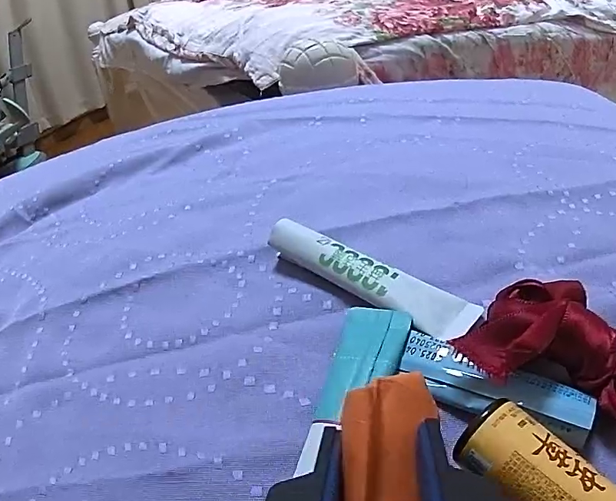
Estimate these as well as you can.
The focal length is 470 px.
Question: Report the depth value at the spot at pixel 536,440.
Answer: 10.2 cm

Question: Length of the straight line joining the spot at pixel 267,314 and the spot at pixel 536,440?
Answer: 11.2 cm

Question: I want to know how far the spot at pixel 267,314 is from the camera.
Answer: 18.4 cm

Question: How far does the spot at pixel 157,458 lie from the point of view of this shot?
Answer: 13.9 cm

